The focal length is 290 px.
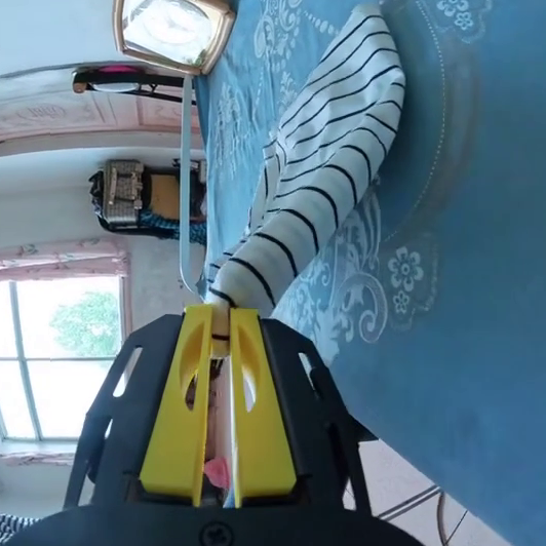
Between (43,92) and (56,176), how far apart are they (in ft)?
7.066

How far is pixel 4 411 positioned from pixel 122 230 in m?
4.663

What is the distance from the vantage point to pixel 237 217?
40.97 inches

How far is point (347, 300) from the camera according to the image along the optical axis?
1.475 ft

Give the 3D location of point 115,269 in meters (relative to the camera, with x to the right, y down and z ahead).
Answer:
(-2.471, -0.116, 4.103)

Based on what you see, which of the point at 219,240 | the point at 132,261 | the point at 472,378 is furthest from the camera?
the point at 132,261

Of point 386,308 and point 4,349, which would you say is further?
point 4,349

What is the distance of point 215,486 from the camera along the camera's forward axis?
3.896 m

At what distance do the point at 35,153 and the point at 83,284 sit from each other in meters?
2.446

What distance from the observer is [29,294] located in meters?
3.768

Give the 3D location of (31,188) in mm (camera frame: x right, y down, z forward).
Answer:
(-3608, -1478, 3344)

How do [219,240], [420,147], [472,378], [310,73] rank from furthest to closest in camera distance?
[219,240], [310,73], [420,147], [472,378]

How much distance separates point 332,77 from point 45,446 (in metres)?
6.703

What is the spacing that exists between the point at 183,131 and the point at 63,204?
353.3 centimetres

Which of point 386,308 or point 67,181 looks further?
point 67,181

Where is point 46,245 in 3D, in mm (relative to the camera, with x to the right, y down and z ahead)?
(-3470, -553, 3586)

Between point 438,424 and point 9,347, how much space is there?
240.74 inches

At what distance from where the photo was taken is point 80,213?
3.785 metres

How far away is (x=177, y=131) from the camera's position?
2.874 m

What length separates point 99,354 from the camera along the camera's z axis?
435.8 cm

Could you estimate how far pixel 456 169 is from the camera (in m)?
0.278

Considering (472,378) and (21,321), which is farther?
(21,321)

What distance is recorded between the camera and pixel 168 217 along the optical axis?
352.6cm
